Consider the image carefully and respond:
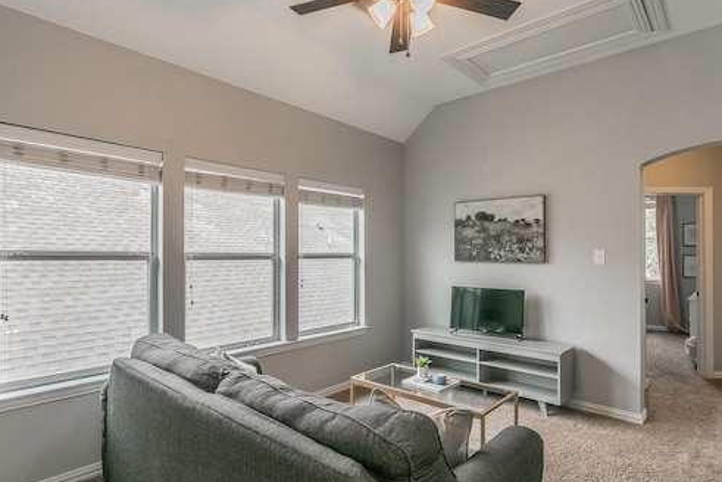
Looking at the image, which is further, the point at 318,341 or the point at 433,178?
the point at 433,178

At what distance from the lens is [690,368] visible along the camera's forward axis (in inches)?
183

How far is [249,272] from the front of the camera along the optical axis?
139 inches

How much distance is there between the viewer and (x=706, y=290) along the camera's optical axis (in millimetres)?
4332

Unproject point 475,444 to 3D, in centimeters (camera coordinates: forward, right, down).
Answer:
(282, 79, 140)

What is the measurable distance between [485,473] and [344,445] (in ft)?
1.63

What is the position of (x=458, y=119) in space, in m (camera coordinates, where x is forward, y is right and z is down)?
(4.36, 1.02, -1.26)

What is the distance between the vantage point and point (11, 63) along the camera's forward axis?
237 centimetres

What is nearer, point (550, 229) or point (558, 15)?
point (558, 15)

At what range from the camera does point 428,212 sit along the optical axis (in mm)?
4595

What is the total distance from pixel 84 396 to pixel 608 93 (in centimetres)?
439

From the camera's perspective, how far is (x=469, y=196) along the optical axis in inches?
168

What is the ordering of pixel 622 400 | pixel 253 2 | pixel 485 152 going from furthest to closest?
1. pixel 485 152
2. pixel 622 400
3. pixel 253 2

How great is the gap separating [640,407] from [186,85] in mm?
4237

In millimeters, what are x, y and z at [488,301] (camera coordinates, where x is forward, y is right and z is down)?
(3963, 1235, 588)

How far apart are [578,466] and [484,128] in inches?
118

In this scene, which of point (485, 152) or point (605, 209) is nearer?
point (605, 209)

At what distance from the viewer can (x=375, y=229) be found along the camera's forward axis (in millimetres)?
4504

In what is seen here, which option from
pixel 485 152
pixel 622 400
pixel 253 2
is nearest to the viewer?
pixel 253 2

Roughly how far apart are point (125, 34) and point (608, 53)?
3.56m

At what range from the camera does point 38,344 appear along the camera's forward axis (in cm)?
249

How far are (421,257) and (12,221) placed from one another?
11.4ft

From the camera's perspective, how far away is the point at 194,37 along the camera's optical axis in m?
2.89
